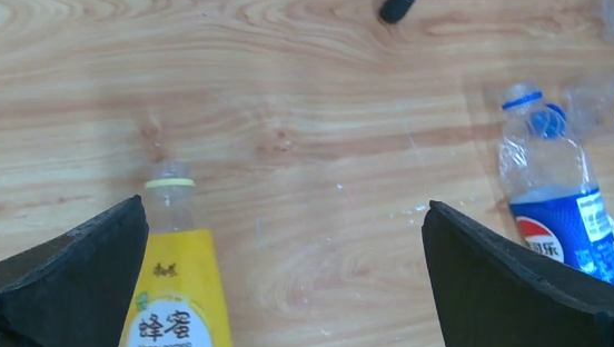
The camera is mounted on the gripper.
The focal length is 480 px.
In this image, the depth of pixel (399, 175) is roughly 38.1 cm.
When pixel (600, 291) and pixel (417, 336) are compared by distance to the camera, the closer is pixel (600, 291).
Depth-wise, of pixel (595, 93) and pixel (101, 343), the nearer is pixel (101, 343).
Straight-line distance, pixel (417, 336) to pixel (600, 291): 30.7 cm.
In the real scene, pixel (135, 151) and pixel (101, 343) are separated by 22.3 cm, point to point.
